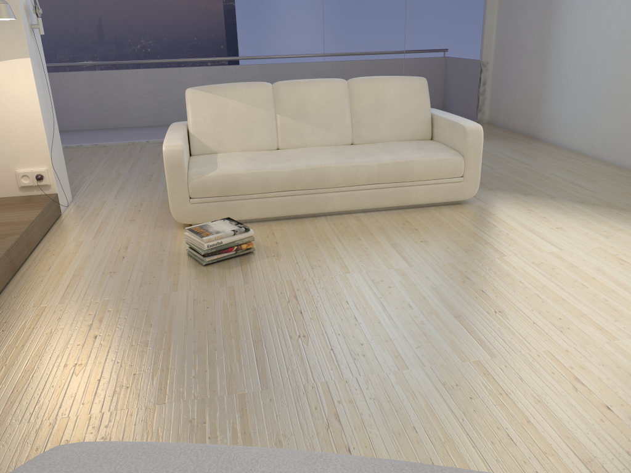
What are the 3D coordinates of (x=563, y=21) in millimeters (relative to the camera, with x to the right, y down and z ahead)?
(2461, -2131, 5422)

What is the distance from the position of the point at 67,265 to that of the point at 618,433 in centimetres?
277

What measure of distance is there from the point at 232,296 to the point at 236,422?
0.93m

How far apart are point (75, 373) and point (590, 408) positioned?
1872 mm

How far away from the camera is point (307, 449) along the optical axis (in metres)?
1.69

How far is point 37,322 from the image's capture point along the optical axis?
8.18 feet

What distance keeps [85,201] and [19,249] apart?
1.24 m

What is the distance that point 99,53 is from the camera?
10.5 meters

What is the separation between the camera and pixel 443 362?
211 cm

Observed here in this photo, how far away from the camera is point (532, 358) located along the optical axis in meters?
2.12

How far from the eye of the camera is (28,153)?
12.4 feet

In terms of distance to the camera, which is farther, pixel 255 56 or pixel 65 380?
pixel 255 56

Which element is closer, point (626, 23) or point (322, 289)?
point (322, 289)

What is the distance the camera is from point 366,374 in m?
2.05

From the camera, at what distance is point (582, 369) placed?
2043mm

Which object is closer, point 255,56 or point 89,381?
point 89,381

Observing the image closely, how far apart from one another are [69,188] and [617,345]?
383cm

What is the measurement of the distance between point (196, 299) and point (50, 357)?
694 mm

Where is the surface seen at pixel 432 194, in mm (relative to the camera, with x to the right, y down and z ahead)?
(823, -298, 3853)

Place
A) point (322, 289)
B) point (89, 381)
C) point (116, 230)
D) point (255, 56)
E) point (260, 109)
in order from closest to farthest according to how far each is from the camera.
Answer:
point (89, 381)
point (322, 289)
point (116, 230)
point (260, 109)
point (255, 56)

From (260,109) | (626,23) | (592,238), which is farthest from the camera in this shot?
(626,23)

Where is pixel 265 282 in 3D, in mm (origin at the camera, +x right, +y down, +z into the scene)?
(-259, 240, 2816)

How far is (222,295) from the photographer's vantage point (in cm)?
270
